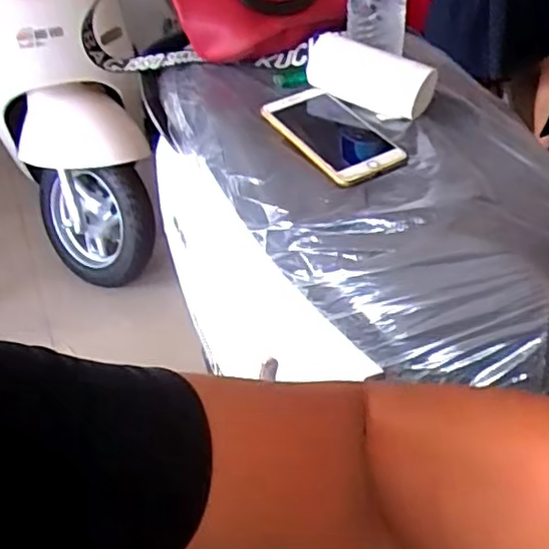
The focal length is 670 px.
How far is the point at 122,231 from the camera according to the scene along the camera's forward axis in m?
1.783

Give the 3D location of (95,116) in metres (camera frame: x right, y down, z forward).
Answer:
(-0.454, -0.401, 1.682)

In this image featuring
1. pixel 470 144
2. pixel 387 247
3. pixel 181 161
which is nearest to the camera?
pixel 387 247

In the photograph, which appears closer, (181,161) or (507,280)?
(507,280)

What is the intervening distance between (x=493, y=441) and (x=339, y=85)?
0.520 metres

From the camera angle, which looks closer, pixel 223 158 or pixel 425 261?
pixel 425 261

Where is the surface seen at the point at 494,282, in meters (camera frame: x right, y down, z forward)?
(0.167, 0.006, 0.511)

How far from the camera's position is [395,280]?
1.828 feet

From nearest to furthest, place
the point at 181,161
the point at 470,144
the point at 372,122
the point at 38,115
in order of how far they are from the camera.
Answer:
the point at 470,144 < the point at 372,122 < the point at 181,161 < the point at 38,115

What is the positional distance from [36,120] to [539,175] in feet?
4.753

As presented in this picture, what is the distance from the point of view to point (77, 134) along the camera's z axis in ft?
5.527

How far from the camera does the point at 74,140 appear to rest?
1.681 m

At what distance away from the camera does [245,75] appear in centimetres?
79.2

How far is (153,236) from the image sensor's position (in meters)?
1.759

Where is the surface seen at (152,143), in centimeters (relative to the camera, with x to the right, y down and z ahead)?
(-31.9, -34.2, 172.7)

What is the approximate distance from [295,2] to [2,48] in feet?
3.619

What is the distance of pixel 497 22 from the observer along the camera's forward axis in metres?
1.721

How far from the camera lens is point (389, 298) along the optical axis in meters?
0.560

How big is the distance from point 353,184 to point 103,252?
135.9cm

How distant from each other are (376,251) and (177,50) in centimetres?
45.7

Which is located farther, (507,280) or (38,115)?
(38,115)

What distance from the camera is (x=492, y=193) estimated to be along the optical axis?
0.561 meters

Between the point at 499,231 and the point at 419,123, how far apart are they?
0.641 ft
